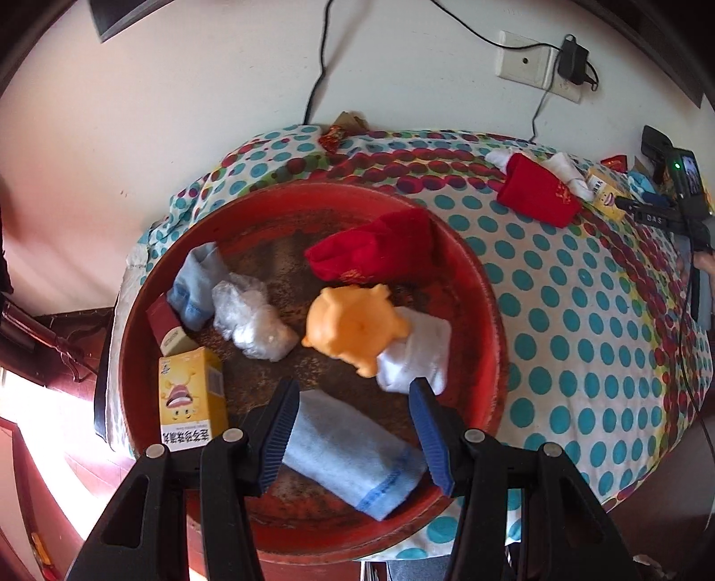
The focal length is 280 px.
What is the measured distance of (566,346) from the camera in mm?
194

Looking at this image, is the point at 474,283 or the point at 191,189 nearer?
the point at 474,283

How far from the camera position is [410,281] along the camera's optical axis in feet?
0.715

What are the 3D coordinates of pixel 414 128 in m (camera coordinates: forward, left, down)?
(0.362, -0.098, -0.289)

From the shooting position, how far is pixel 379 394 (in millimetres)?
195

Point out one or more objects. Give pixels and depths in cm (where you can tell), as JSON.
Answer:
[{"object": "clear plastic bag", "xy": [250, 322]}, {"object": "maroon box", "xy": [167, 326], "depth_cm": 20.1}, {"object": "white sock", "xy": [415, 353], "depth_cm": 16.3}, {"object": "round red tray", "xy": [487, 313], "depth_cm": 18.0}, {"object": "yellow box", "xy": [187, 393], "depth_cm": 17.3}, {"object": "orange toy", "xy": [353, 326], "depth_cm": 15.1}]

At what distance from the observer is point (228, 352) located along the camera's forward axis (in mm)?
219

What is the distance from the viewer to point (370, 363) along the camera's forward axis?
153mm

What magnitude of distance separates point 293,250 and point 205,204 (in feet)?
0.515

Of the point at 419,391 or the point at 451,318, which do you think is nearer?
the point at 419,391

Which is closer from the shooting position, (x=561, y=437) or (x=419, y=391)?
(x=419, y=391)

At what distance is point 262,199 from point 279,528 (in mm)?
300

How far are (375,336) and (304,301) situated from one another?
0.099m

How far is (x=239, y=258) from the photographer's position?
264mm

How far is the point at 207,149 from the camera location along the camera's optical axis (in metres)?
0.370

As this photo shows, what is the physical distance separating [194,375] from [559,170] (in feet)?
1.523

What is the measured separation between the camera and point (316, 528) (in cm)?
15.0

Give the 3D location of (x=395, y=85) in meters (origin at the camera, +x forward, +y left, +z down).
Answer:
(0.294, -0.062, -0.322)
